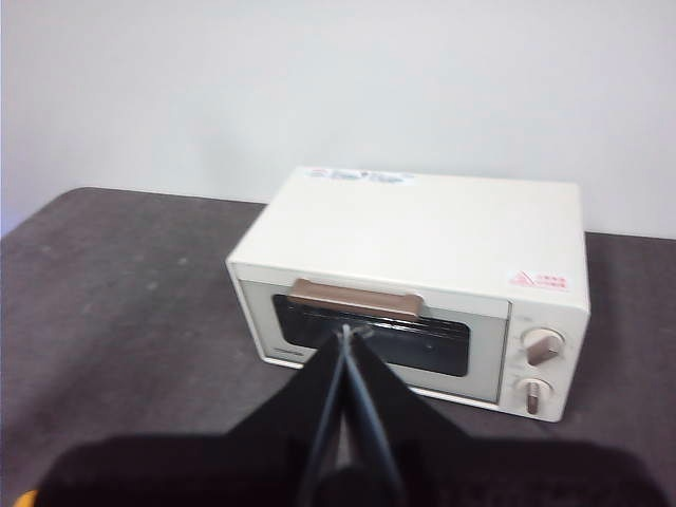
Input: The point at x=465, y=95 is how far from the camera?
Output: Approx. 70.1cm
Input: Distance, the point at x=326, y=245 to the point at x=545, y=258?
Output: Approx. 22.1cm
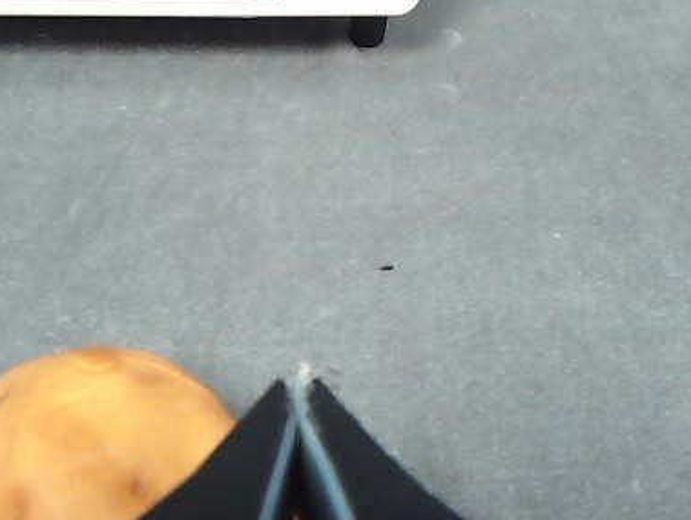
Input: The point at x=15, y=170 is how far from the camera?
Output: Approx. 32.8cm
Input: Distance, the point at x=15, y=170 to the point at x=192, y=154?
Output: Approx. 7.2cm
